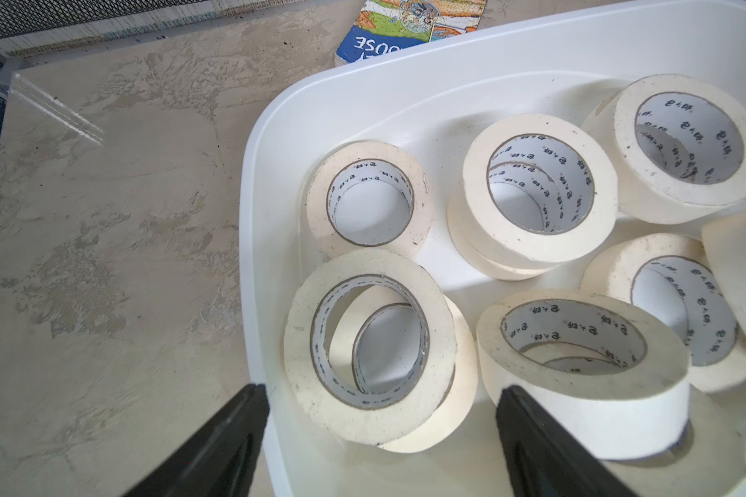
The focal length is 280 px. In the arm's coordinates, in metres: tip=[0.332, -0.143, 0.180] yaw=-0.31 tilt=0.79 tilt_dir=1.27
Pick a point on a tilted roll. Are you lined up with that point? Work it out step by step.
Tilted roll: pixel (370, 344)
Going straight down, the gripper lands at: (391, 364)
Gap right in the picture ~ -0.019 m
Gap up in the picture ~ 0.015 m
Picture right, in the arm's axes = (cos(yaw), sin(yaw)) = (cos(-0.31), sin(-0.31)) = (0.952, -0.305)
Picture up, in the arm's axes = (-sin(yaw), cos(yaw)) = (0.305, 0.952)
Move = gap right * picture right + gap up * picture up = -0.019 * (0.952, -0.305) + 0.015 * (0.305, 0.952) = (-0.014, 0.020) m
New position = tip + move = (0.332, -0.143) + (-0.014, 0.020) = (0.318, -0.123) m
Length of the move = sqrt((-0.014)**2 + 0.020**2) = 0.024 m
Lined up (within 0.02 m)? 0.024 >= 0.02, so no
